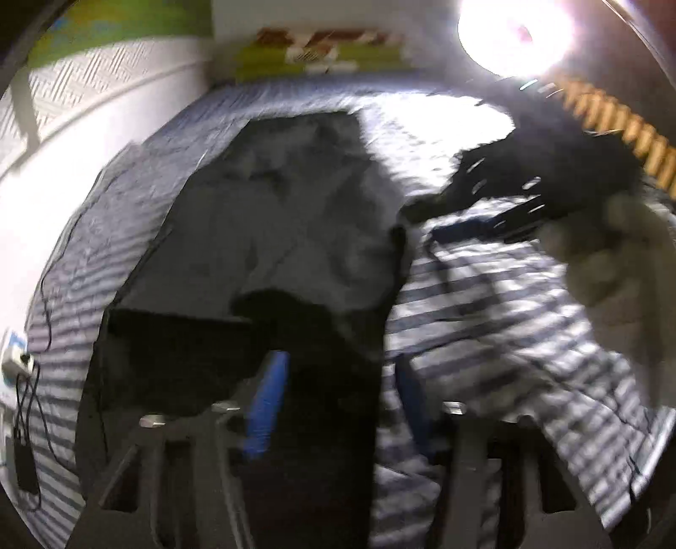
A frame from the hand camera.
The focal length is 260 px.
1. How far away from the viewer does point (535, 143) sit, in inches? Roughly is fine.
About 5 inches.
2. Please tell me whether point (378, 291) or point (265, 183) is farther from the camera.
Point (265, 183).
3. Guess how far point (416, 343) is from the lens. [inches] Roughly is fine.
About 8 inches.
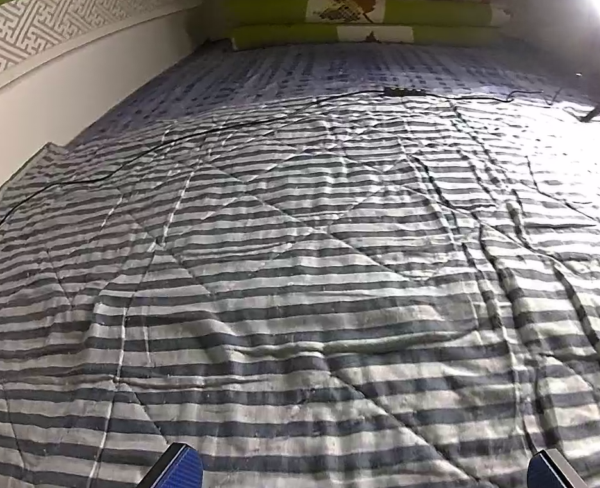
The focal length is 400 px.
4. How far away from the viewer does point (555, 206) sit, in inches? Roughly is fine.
About 13 inches.
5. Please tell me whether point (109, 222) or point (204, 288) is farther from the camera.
Point (109, 222).
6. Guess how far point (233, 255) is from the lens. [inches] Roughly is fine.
About 13 inches.
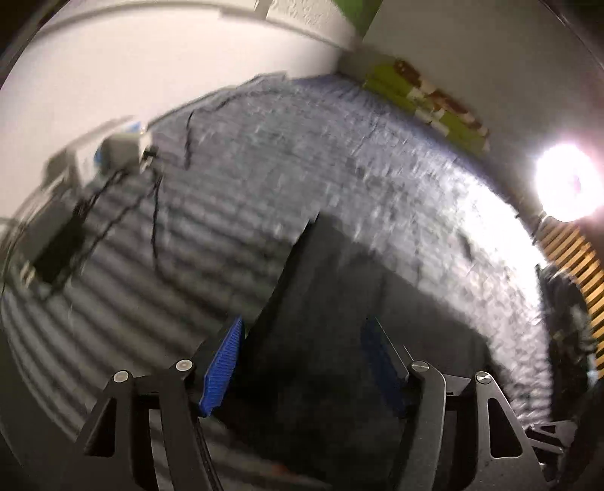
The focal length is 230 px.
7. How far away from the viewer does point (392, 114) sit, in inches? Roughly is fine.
About 34 inches.
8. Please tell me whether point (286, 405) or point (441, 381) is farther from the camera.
Point (286, 405).
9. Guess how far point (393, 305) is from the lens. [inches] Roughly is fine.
About 8 inches.
